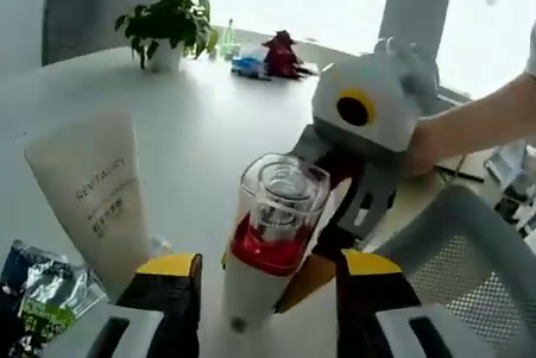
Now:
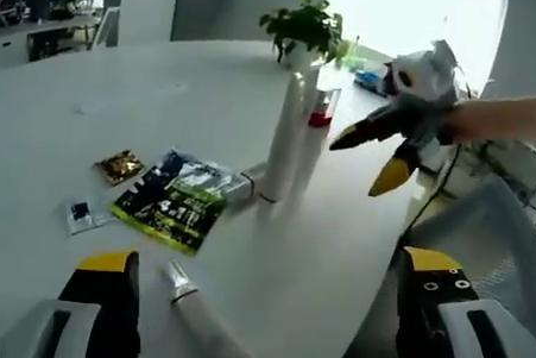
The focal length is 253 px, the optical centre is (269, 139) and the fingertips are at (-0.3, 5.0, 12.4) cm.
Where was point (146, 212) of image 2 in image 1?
[14, 357]
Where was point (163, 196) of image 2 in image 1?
[21, 329]
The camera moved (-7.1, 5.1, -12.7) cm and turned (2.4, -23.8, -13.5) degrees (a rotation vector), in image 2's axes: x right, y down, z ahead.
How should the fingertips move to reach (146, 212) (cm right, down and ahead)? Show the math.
Same point in image 1: (14, 357)
Lens distortion: too large to triangulate
Depth: about 26.5 cm
Right of the camera: about -14.5 cm
Down from the camera: about 8.6 cm
From the fingertips = (right, down, depth) - fingertips = (-14.5, 8.6, 26.5) - (-0.3, 5.0, 12.4) = (-14.2, 3.6, 14.1) cm
If I closed now, would that point be between the fingertips? no
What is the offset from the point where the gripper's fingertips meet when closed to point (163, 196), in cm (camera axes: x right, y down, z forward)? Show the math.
Same point in image 1: (21, 329)
Lens distortion: too large to triangulate
Depth: about 29.2 cm
Right of the camera: about -13.3 cm
Down from the camera: about 7.2 cm
From the fingertips = (right, down, depth) - fingertips = (-13.3, 7.2, 29.2) - (-0.3, 5.0, 12.4) = (-13.0, 2.2, 16.8) cm
If I closed now, would that point be between the fingertips? no
